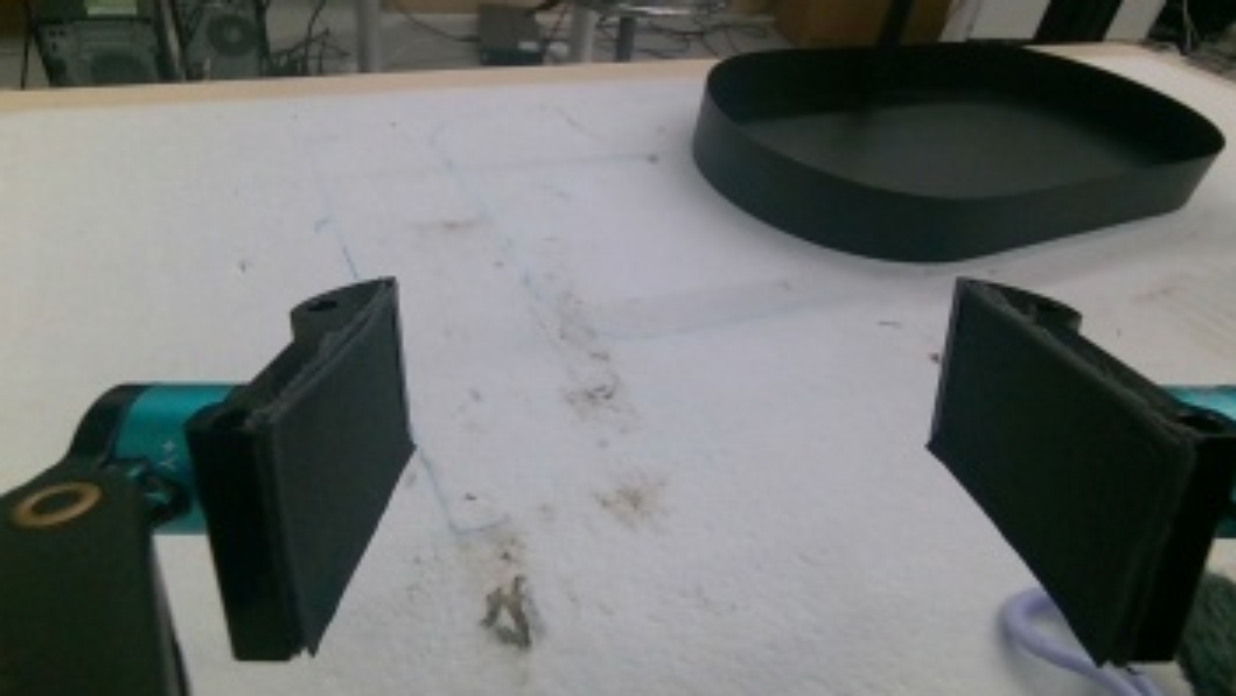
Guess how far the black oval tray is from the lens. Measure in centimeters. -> 39.3
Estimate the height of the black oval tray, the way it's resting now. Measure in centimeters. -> 3.1
